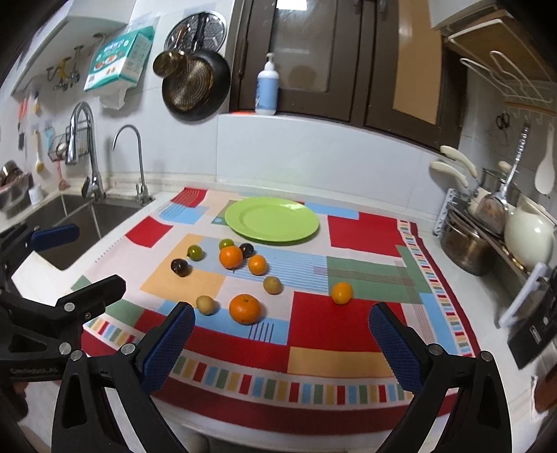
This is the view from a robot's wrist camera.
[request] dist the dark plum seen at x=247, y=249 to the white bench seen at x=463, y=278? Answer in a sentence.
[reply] Measured point to point, the dark plum seen at x=247, y=249 and the white bench seen at x=463, y=278 are 52.0 cm apart.
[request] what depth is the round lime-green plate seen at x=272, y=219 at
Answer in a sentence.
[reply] From the look of it, the round lime-green plate seen at x=272, y=219 is 51.3 cm from the camera.
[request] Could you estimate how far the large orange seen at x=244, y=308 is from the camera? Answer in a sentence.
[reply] Along the camera's viewing axis, the large orange seen at x=244, y=308 is 25.1 cm out.
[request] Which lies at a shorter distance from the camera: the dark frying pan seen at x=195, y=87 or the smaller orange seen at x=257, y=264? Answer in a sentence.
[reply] Measured from the camera, the closer of the dark frying pan seen at x=195, y=87 and the smaller orange seen at x=257, y=264 is the smaller orange.
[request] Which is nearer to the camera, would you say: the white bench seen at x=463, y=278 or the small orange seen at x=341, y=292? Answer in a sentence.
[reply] Between the small orange seen at x=341, y=292 and the white bench seen at x=463, y=278, the nearer to the camera turns out to be the small orange.
